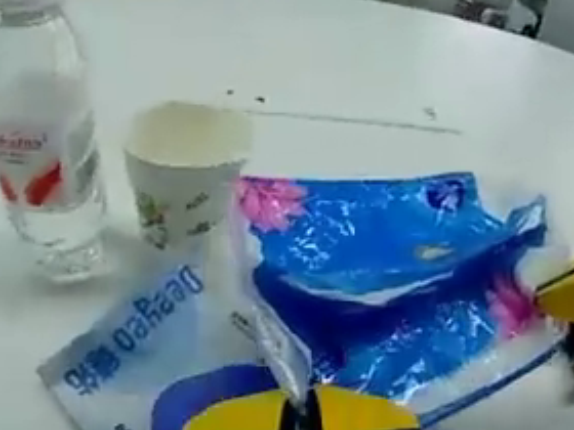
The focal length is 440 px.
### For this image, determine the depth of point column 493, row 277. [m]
0.164 m

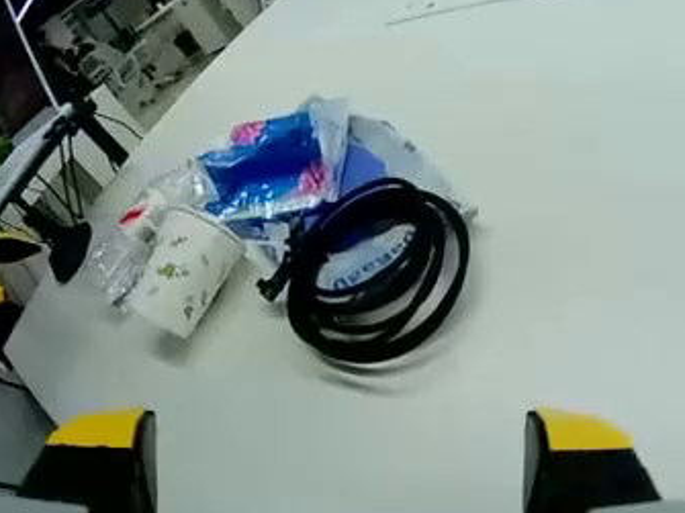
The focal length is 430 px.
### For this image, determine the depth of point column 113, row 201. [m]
0.575 m

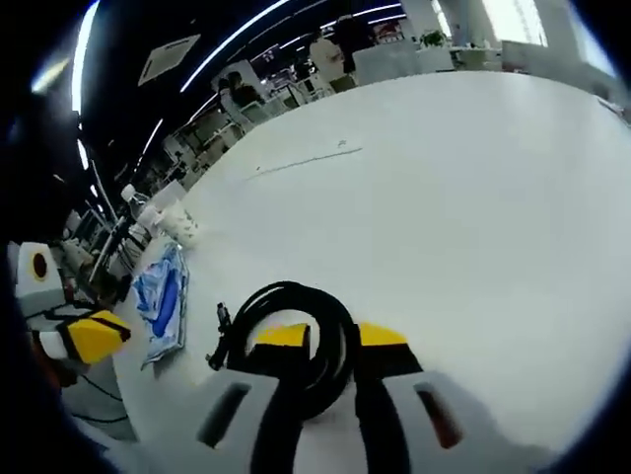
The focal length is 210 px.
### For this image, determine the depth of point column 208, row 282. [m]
0.233 m

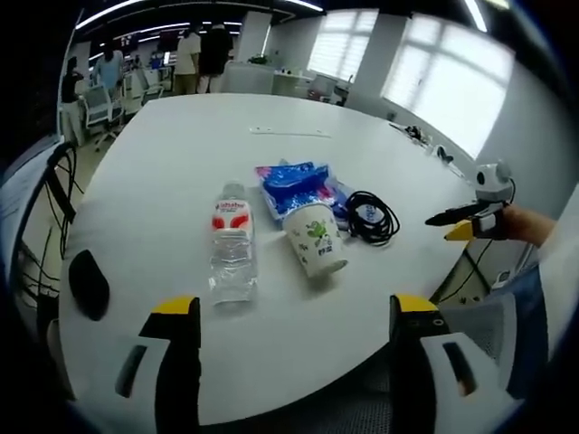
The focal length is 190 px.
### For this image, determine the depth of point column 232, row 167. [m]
0.370 m

